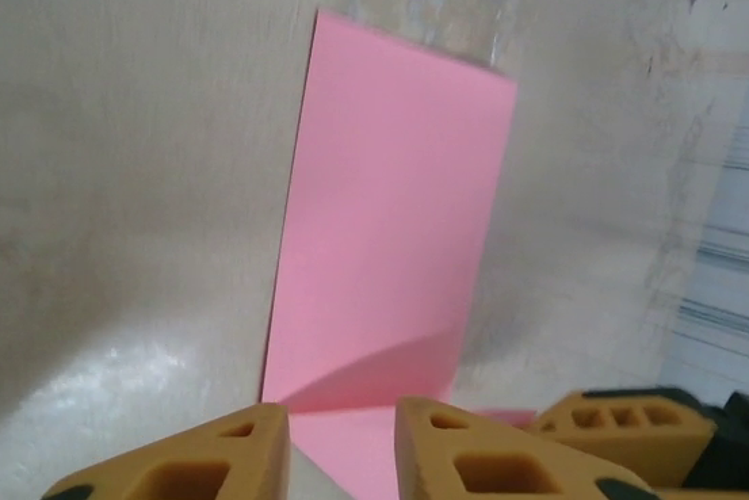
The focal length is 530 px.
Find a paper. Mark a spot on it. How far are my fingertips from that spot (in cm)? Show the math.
Where the fingertips would meet: at (337, 421), depth ≈ 9.4 cm
Paper: at (407, 123), depth ≈ 15.1 cm
Ahead = object depth - fingertip depth = 15.1 - 9.4 = 5.7 cm
Right of the fingertips ≈ 2.0 cm
Down from the fingertips ≈ -6.4 cm
Total distance = √(ahead² + right² + down²) = √(5.7² + 2.0² + (-6.4)²) = 8.8 cm
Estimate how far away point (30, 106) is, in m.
0.08
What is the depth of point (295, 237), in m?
0.13
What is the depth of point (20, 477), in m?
0.10
